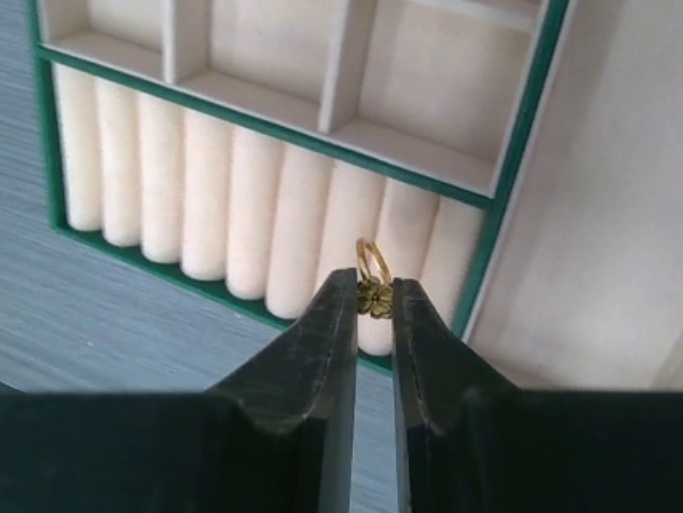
[INFO] the surface at (446,138) to the surface at (138,228) straight line: 11.3 centimetres
[INFO] camera-to-surface at (446,138) distance: 16.7 centimetres
[INFO] depth order the surface at (263,398) vs the surface at (584,398) - farther: the surface at (263,398)
[INFO] the surface at (37,399) depth estimate: 3.6 centimetres
[INFO] range to the surface at (241,318): 24.6 centimetres
[INFO] 3D distance between the surface at (584,398) and the surface at (37,399): 3.0 centimetres
[INFO] the surface at (138,228) depth (from camera): 21.9 centimetres
[INFO] true distance the surface at (58,297) to the surface at (263,398): 24.3 centimetres
